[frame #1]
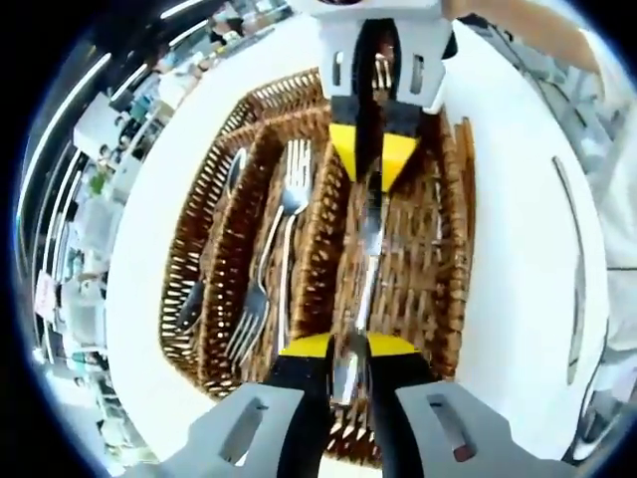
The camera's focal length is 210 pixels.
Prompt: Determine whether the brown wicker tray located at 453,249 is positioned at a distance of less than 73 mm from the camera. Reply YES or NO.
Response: NO

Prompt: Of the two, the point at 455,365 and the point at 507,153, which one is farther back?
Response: The point at 507,153

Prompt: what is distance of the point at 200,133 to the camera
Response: Approximately 345 mm

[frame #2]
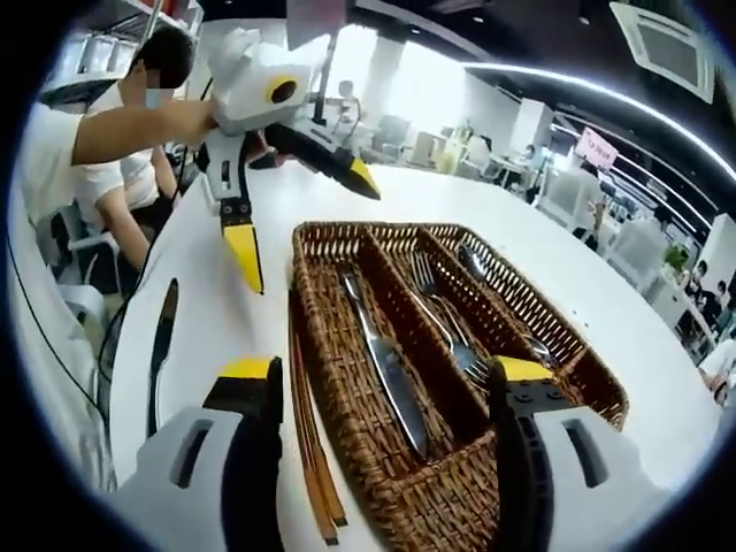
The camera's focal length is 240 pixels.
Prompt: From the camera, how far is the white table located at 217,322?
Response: Approximately 184 mm

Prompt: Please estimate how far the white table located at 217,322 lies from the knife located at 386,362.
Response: Approximately 159 mm

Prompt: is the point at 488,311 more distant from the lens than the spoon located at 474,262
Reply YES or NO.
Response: NO

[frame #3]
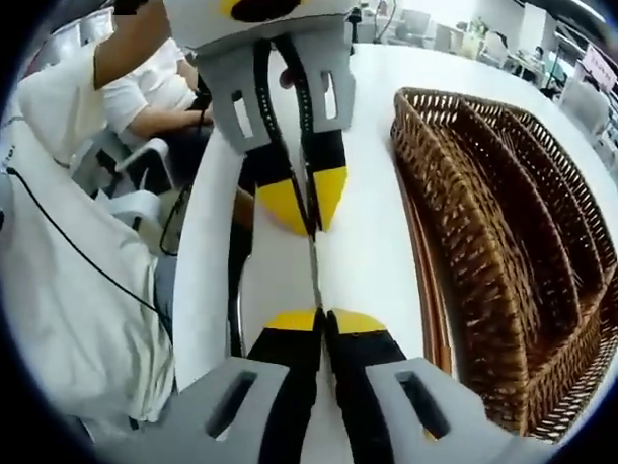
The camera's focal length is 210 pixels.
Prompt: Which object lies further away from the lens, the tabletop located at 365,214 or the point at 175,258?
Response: The point at 175,258

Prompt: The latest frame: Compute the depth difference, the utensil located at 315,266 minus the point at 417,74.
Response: Approximately -150 mm

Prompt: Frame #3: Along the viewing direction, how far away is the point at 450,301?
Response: Approximately 120 mm

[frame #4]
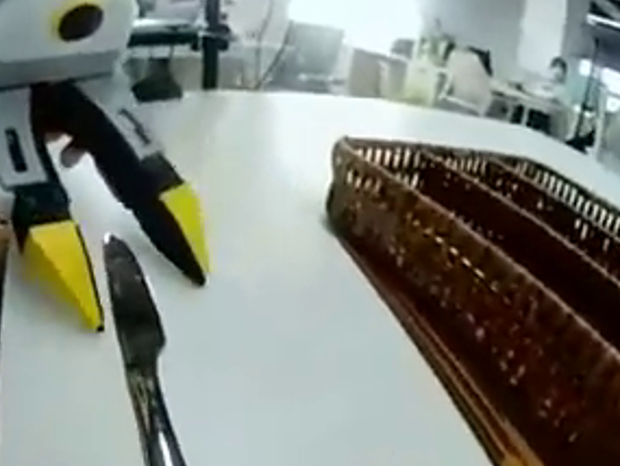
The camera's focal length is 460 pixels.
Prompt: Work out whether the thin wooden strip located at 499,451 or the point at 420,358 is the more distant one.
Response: The point at 420,358

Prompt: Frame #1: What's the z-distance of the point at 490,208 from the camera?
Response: Approximately 137 mm

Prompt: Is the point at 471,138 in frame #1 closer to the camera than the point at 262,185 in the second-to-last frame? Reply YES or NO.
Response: NO

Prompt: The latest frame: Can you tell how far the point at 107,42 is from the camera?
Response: Approximately 200 mm

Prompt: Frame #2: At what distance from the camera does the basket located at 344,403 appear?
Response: Approximately 114 mm

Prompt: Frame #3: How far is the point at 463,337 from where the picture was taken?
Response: Approximately 106 mm

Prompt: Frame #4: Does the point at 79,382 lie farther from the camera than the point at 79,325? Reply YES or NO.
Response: NO

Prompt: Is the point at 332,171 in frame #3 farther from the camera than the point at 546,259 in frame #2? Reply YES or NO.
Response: NO

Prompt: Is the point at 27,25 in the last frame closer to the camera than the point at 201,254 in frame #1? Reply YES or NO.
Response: YES

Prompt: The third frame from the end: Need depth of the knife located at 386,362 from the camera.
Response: Approximately 188 mm

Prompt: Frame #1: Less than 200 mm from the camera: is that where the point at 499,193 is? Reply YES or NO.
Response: YES

